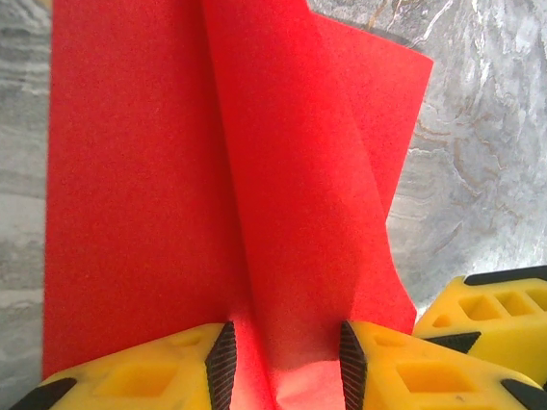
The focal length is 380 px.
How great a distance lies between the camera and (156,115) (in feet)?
0.207

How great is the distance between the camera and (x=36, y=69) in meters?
0.051

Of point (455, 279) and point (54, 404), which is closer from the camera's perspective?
point (54, 404)

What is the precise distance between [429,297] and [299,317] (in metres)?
0.108

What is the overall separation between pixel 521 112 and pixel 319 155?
152mm

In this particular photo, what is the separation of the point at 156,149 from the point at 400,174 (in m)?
0.082

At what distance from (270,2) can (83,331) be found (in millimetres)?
68

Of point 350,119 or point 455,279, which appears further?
point 455,279

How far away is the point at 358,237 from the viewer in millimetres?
101

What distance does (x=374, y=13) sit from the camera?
9.1 cm

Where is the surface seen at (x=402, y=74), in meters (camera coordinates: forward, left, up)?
(0.103, -0.036, 0.036)

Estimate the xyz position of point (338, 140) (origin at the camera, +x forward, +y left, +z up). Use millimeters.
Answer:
(87, -15, 15)

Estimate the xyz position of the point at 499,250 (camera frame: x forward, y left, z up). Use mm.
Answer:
(234, -142, -29)

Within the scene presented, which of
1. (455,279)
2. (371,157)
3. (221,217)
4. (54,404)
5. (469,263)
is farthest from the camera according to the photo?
(469,263)

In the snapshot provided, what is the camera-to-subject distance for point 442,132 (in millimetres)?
133

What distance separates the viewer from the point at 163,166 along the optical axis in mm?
67

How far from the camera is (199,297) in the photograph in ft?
0.265

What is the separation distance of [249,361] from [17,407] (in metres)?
0.055

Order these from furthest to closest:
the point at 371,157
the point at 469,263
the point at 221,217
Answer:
the point at 469,263
the point at 371,157
the point at 221,217

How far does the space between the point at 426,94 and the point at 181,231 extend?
89mm

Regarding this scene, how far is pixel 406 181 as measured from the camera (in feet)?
0.420

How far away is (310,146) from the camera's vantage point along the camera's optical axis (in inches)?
3.23
